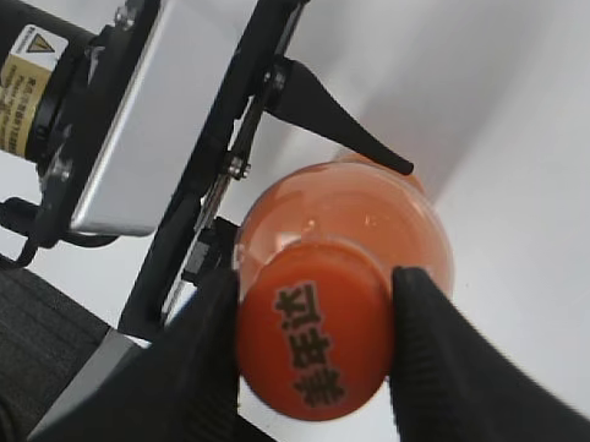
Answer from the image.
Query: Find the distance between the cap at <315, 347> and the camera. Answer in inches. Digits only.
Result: 4.1
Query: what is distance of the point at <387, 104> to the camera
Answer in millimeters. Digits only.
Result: 330
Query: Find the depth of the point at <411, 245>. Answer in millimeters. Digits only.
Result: 148
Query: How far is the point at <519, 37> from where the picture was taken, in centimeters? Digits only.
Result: 31.0
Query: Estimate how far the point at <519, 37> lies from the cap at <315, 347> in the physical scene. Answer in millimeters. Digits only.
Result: 264
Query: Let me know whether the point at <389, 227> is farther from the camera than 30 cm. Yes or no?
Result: No
